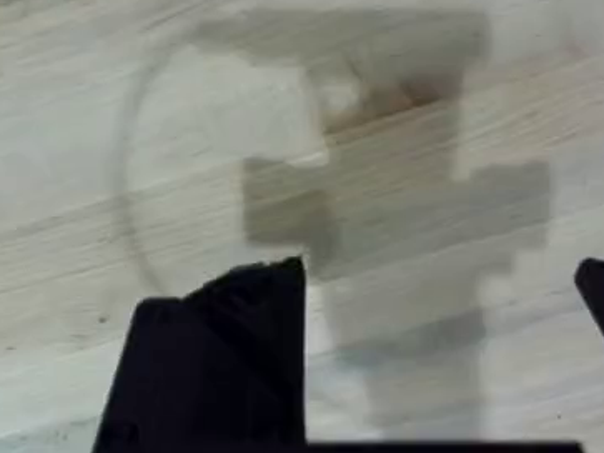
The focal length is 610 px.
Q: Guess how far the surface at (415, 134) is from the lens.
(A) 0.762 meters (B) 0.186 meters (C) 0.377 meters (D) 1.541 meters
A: (C) 0.377 meters
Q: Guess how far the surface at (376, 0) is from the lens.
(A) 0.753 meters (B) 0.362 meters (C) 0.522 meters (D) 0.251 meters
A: (B) 0.362 meters
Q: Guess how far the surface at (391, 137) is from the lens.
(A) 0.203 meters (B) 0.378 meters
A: (B) 0.378 meters
